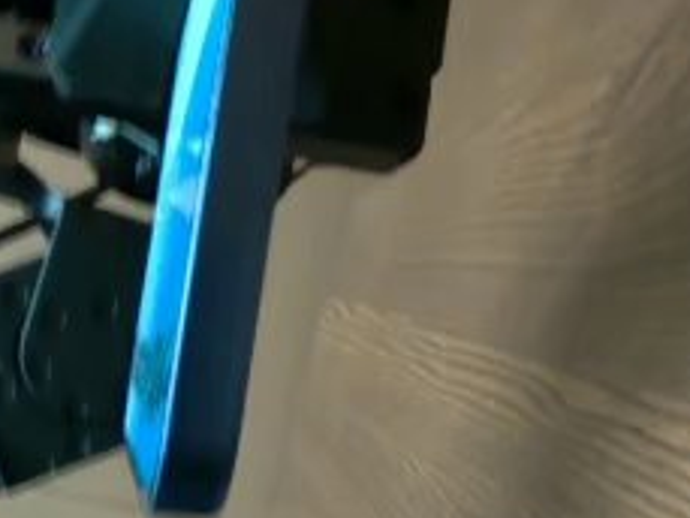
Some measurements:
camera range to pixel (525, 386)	40 centimetres
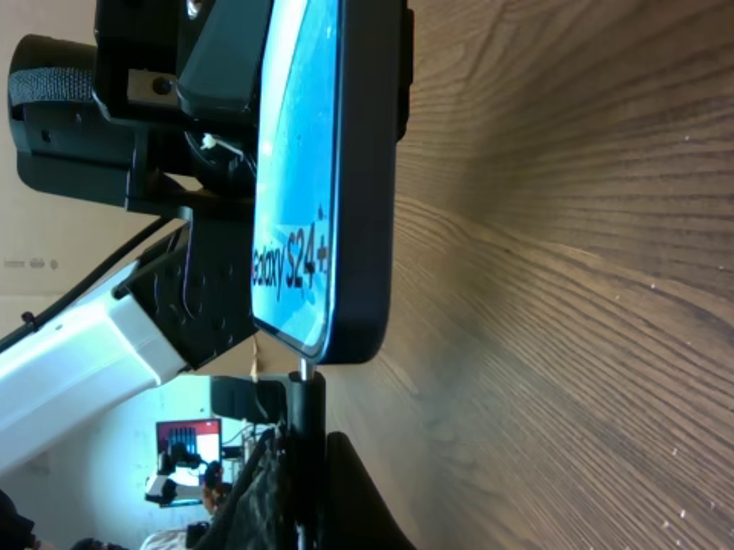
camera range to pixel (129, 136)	21 centimetres
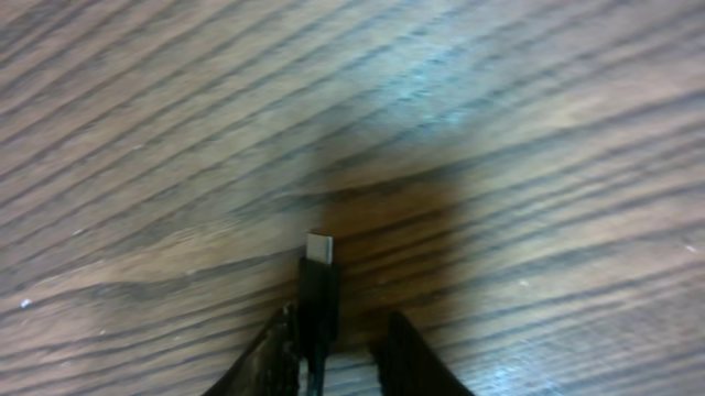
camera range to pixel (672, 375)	9 centimetres
